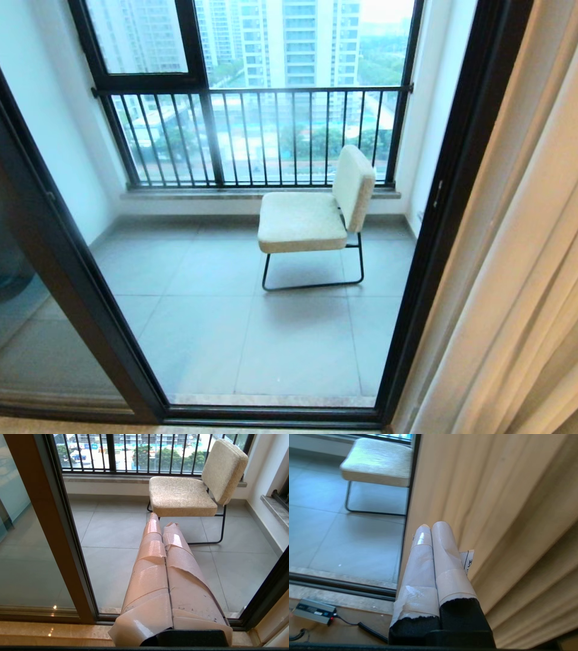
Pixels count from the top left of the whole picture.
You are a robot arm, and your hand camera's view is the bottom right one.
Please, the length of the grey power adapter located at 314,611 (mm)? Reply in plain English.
Tip to tip, the grey power adapter located at 314,611 measures about 235mm.

